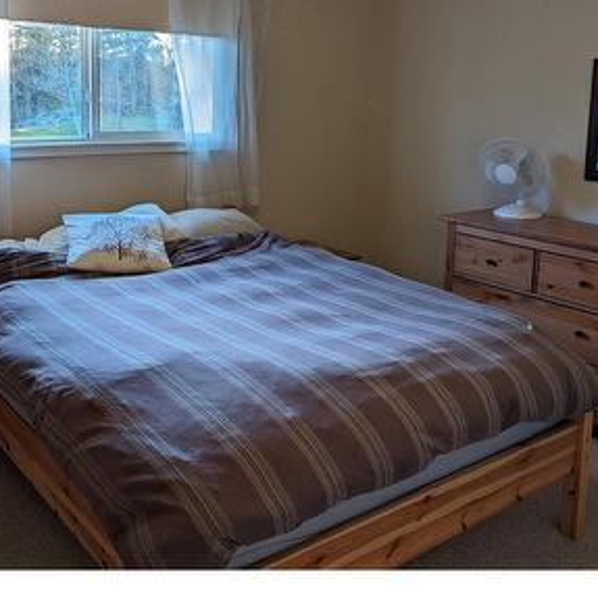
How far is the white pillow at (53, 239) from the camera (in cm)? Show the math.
Edge pixels: (58, 225), (58, 253)
Real span ≈ 12.6 cm
Span in pixels = 253 - 225 = 28 px
Focal length ≈ 710 px
Depth = focal length * real span / span in pixels = 710 * 12.6 / 28 = 319.5 cm
